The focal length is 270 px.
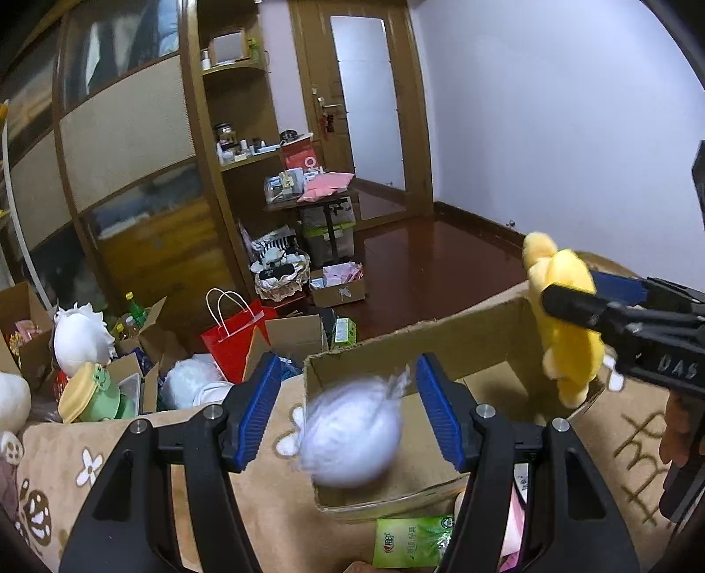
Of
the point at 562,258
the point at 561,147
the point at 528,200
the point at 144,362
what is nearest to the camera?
the point at 562,258

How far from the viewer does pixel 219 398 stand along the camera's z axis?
0.61 metres

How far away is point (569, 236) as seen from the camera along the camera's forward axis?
106.9cm

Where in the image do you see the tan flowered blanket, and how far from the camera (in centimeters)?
(265, 506), 20.5 centimeters

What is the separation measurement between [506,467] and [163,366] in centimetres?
102.9

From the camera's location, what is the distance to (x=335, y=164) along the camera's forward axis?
5.384 feet

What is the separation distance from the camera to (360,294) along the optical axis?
1.18 meters

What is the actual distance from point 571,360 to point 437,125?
2.11m

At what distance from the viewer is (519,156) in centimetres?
119.2

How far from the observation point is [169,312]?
114.0cm

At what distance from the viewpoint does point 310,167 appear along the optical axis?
1433 millimetres

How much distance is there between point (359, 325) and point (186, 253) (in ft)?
2.76

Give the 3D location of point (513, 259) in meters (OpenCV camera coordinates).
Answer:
(0.984, -0.171, 1.413)

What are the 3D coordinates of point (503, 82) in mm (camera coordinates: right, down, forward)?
(879, -1165, 1018)

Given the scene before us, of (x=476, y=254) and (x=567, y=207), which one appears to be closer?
(x=567, y=207)

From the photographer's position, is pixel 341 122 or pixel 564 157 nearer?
pixel 564 157

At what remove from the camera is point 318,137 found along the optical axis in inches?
59.47

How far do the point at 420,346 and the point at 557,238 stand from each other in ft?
4.72
